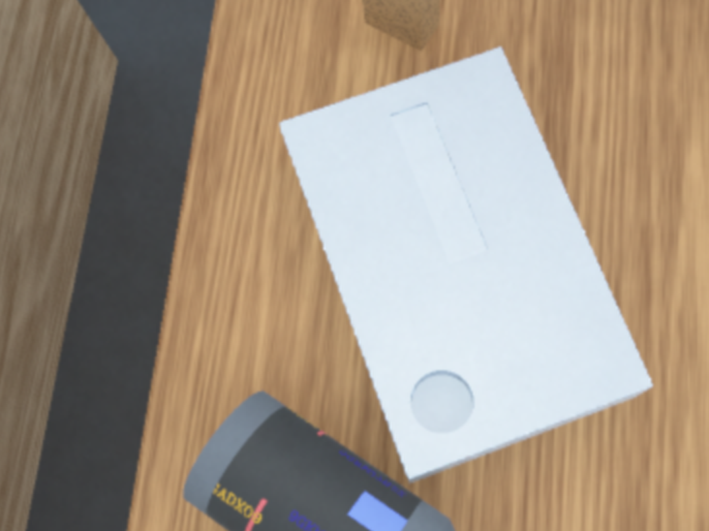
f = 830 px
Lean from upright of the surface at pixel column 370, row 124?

~90°

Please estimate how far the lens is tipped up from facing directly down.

~18°

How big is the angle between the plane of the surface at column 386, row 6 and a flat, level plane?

~90°

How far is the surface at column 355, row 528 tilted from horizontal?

~9°

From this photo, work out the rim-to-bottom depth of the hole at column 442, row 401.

~0.6 inches

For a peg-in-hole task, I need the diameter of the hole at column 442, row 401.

~1.3 inches

